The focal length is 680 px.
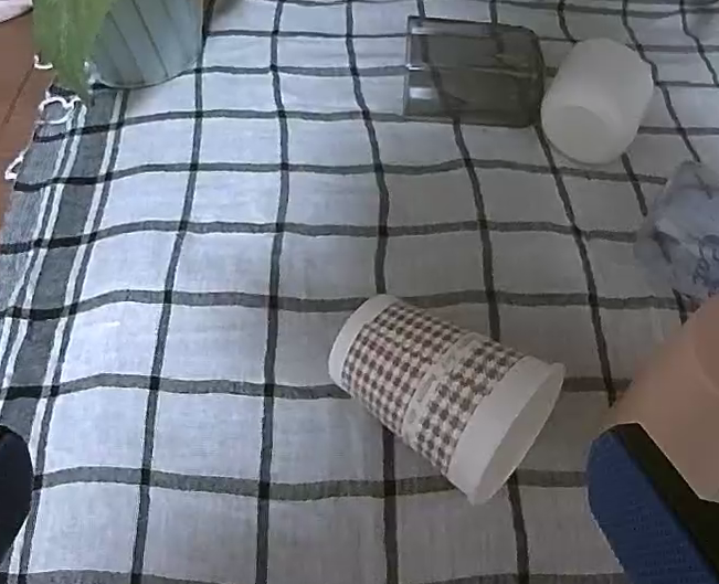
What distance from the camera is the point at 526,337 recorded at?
0.360m

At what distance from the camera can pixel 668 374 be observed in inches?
9.89

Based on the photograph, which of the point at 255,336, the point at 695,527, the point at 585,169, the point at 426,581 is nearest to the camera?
the point at 695,527

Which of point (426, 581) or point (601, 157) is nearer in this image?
point (426, 581)

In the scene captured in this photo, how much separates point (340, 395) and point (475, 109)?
0.768 feet

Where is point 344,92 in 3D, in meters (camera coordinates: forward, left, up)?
(0.477, 0.010, 0.144)

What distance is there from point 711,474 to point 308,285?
0.233 metres

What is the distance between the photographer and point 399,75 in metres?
0.487

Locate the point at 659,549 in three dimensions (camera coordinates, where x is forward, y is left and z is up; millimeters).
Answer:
(86, -43, -37)

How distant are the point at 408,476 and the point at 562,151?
23.9 cm

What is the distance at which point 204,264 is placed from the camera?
38.5cm

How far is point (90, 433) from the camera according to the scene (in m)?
0.326

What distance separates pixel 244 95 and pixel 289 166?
0.083 meters

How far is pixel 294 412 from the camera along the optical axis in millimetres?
337

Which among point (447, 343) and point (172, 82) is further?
point (172, 82)

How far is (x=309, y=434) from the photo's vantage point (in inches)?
12.97

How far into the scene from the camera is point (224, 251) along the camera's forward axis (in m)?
0.392

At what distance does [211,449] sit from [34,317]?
0.138 m

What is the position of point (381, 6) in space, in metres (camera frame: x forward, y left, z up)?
(0.539, -0.021, 0.241)

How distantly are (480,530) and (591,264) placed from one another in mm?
173

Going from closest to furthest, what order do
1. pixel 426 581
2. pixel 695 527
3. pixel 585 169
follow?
1. pixel 695 527
2. pixel 426 581
3. pixel 585 169

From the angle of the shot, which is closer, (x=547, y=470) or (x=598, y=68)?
(x=547, y=470)

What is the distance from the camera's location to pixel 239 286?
1.238 ft
